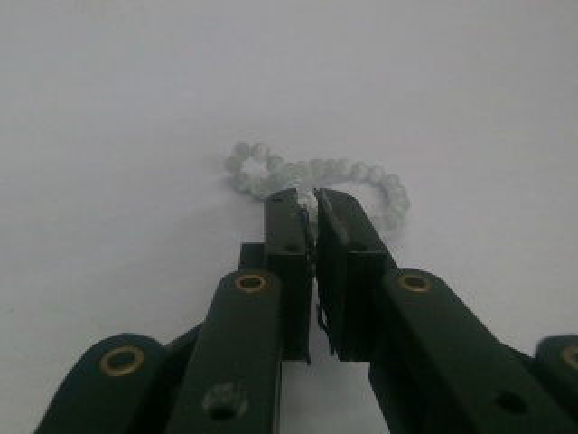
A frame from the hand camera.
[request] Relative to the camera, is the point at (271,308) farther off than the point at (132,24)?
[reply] No
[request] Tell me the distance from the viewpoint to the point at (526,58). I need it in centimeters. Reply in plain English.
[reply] In this image, the depth of the point at (526,58) is roughly 20.1 centimeters.
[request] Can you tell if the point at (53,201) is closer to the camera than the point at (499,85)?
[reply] Yes
